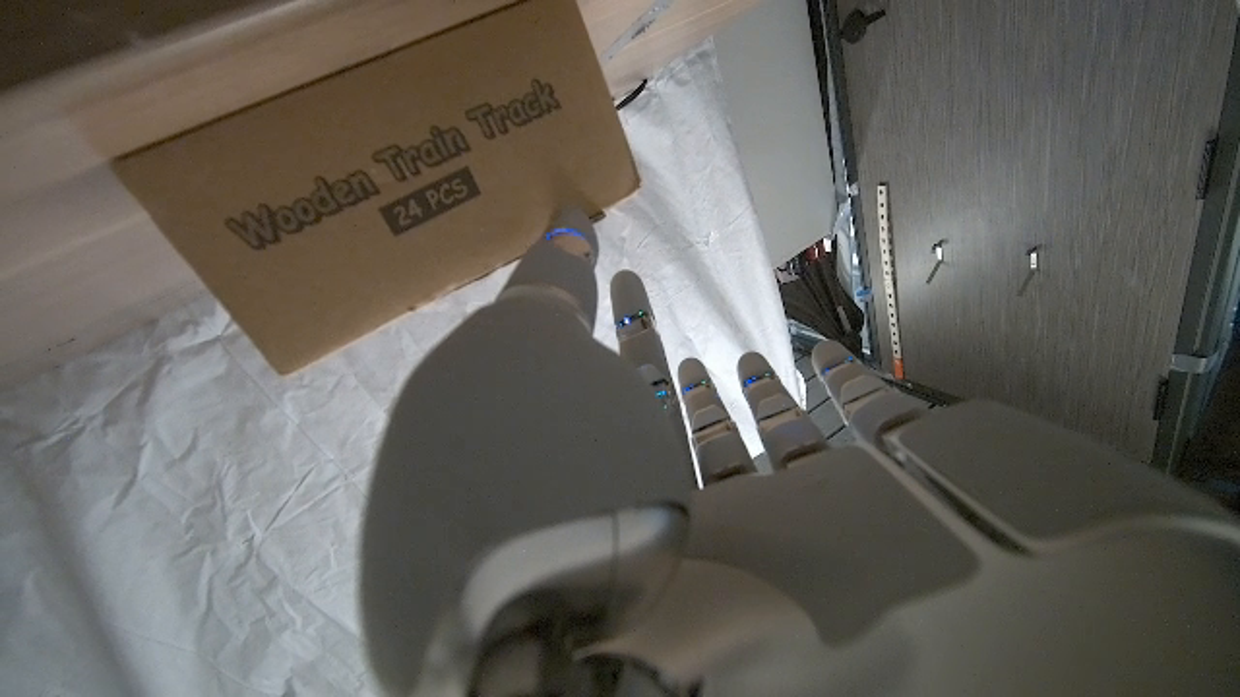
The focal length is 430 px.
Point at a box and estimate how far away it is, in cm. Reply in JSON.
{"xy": [369, 190], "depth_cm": 13.6}
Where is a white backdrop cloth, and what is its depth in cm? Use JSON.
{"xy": [186, 457], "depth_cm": 70.3}
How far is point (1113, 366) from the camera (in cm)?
127.8
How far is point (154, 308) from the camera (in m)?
0.51
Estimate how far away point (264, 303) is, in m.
0.13
